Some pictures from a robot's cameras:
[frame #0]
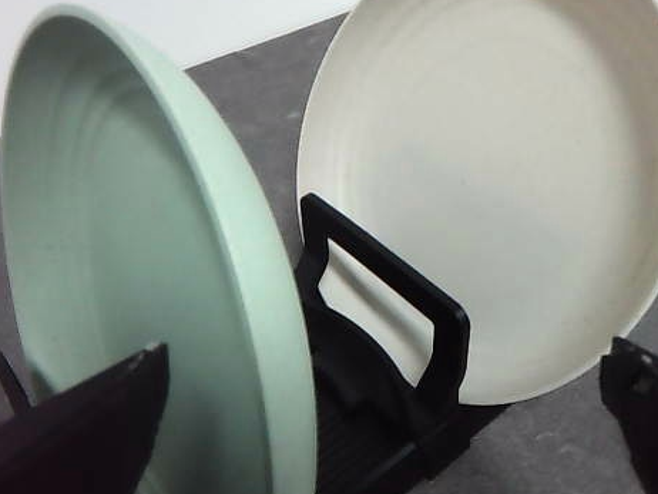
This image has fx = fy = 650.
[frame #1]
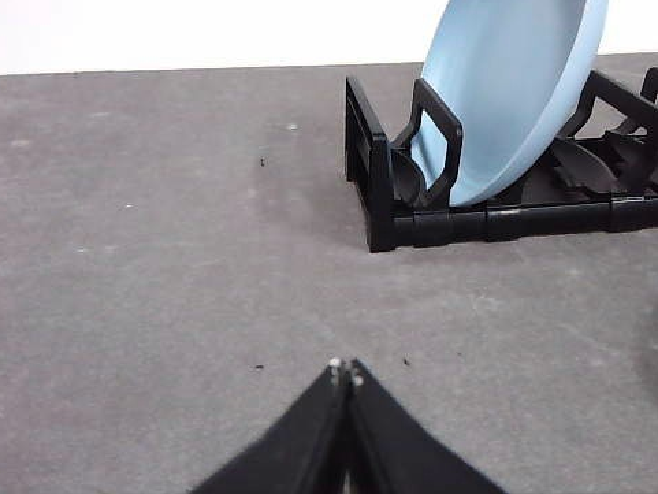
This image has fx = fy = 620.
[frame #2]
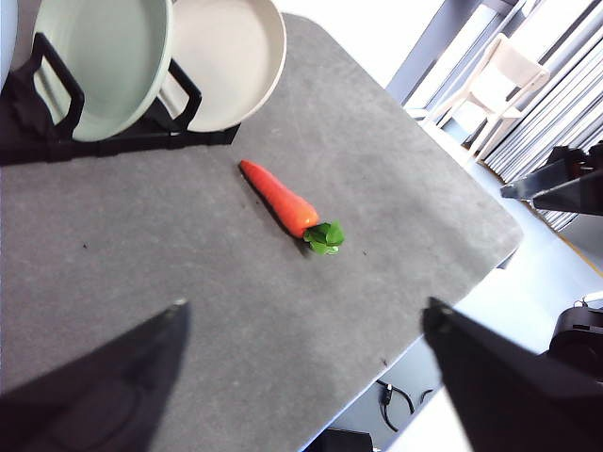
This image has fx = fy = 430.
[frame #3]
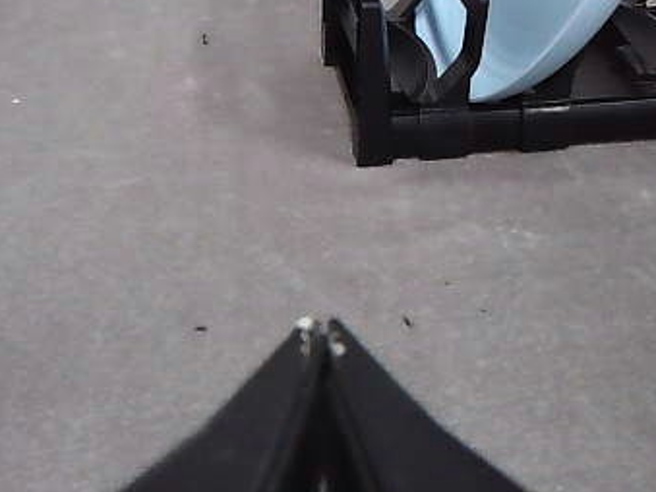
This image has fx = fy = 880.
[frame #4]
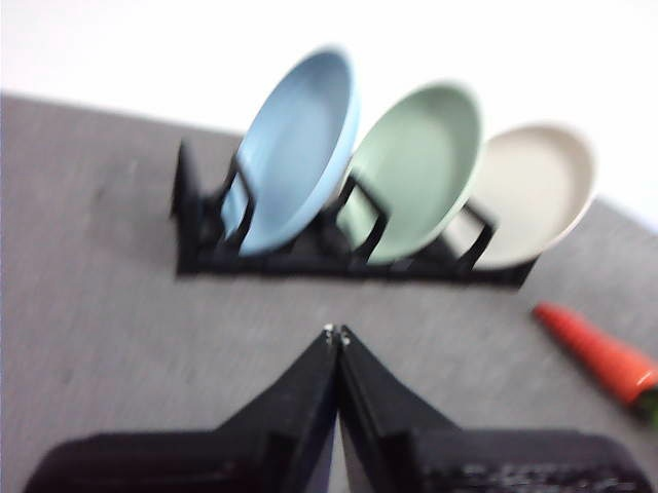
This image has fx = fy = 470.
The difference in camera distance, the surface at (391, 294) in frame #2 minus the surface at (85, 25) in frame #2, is 114 mm.
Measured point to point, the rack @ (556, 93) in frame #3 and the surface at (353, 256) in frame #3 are 133 mm apart.
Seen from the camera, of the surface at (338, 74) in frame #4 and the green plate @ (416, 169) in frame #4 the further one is the green plate @ (416, 169) in frame #4.
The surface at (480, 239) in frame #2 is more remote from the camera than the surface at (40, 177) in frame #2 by 385 mm.
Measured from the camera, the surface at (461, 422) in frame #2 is 111 mm away.
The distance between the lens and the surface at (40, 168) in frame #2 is 425 mm.
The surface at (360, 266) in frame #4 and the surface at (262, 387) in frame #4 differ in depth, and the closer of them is the surface at (262, 387) in frame #4.
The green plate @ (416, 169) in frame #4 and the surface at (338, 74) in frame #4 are 142 mm apart.
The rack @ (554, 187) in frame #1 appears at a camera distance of 447 mm.
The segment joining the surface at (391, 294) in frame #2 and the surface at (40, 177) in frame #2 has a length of 422 mm.
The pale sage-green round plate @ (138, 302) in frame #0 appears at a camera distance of 227 mm.
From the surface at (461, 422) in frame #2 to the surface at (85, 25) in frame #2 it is 511 mm.
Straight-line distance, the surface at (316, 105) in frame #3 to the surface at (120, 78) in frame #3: 107 mm.
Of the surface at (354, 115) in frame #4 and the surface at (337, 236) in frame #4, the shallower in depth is the surface at (354, 115) in frame #4.
